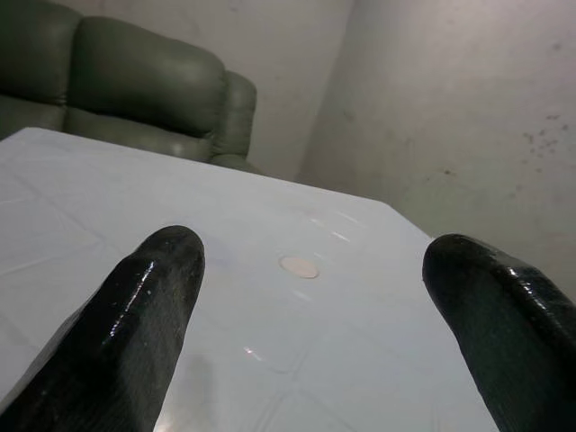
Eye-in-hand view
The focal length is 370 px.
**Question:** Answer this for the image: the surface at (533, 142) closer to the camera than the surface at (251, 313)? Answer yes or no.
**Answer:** no

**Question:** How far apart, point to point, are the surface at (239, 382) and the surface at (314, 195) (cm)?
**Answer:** 55.8 cm

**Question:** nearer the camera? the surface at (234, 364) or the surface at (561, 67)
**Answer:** the surface at (234, 364)

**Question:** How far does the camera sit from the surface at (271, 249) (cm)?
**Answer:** 46.4 cm

